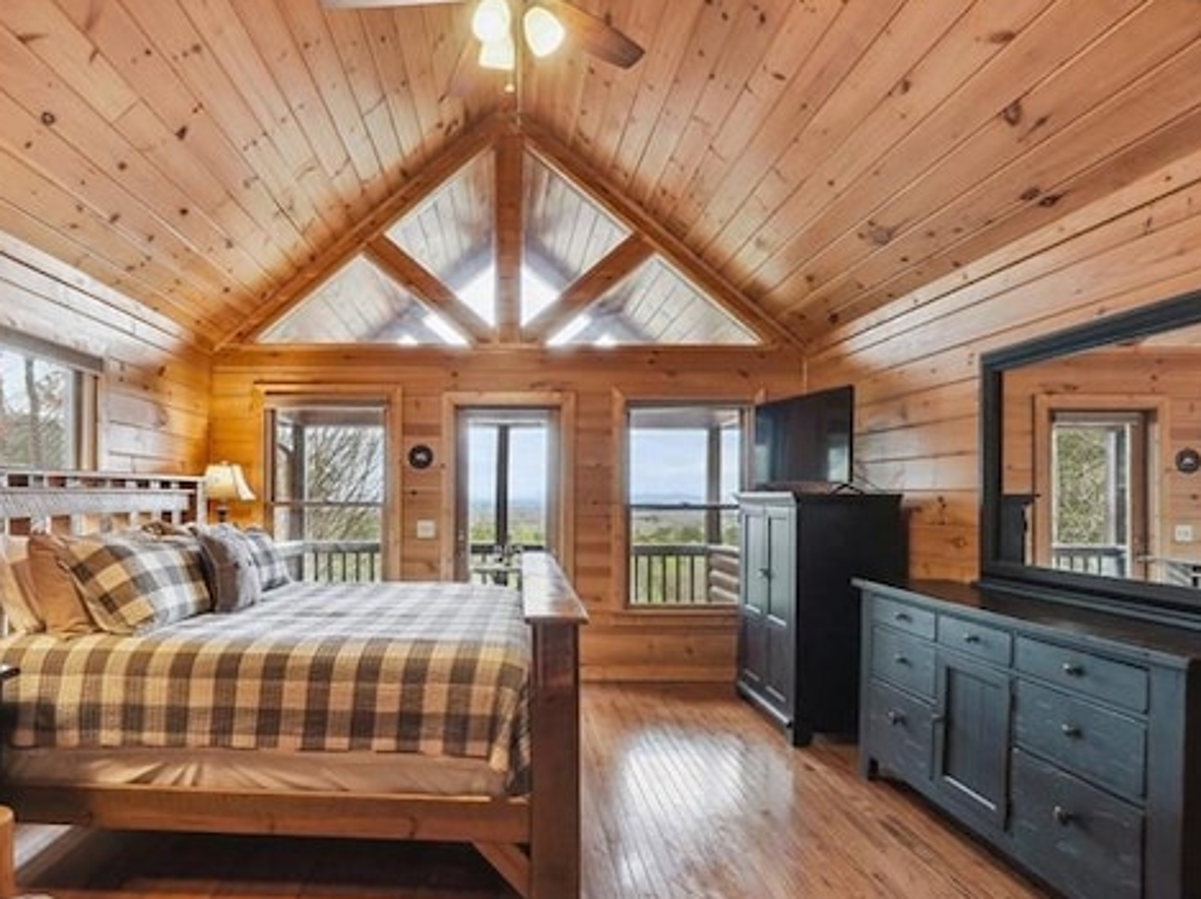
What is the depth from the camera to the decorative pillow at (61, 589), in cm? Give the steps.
Edges: (30, 535), (73, 633)
Actual span across the view ≈ 37.9 cm
Apparent span = √((73 − 30)² + (633 − 535)²) = 107 px
Focal length ≈ 730 px
Depth = focal length × actual span / apparent span = 730 × 37.9 / 107 = 258.6 cm
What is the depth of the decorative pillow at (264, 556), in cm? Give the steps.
Edges: (252, 528), (274, 590)
Actual span across the view ≈ 34.2 cm
Apparent span = √((274 − 252)² + (590 − 528)²) = 66 px
Depth = focal length × actual span / apparent span = 730 × 34.2 / 66 = 378.3 cm
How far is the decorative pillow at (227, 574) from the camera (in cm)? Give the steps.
Edges: (219, 524), (240, 610)
Actual span across the view ≈ 38.2 cm
Apparent span = √((240 − 219)² + (610 − 524)²) = 89 px
Depth = focal length × actual span / apparent span = 730 × 38.2 / 89 = 313.3 cm
